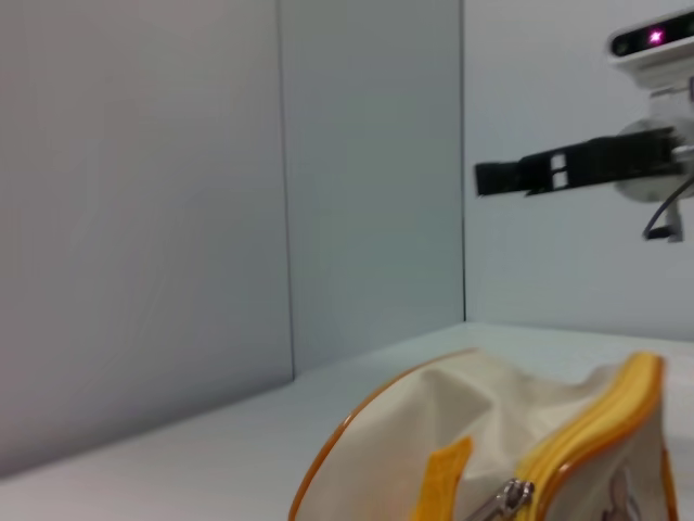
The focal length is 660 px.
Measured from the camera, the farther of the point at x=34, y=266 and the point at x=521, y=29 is the point at x=521, y=29.
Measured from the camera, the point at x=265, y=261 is 73 centimetres away.
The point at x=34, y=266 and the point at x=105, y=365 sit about 11 centimetres from each other.
